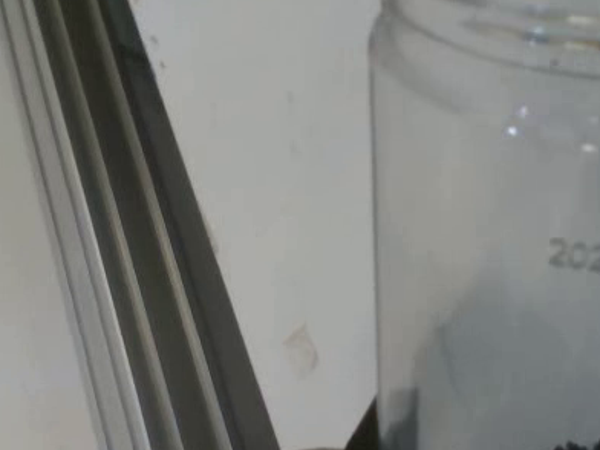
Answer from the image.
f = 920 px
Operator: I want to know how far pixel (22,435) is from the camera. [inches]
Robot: Around 22.4 inches
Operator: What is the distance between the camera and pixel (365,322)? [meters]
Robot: Around 0.342 meters
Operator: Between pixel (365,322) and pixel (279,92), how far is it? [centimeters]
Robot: Around 10.9 centimeters
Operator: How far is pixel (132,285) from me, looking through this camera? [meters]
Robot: Around 0.575 meters
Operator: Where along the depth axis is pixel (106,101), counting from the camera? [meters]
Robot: Around 0.656 meters
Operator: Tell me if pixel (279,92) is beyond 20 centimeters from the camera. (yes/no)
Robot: Yes
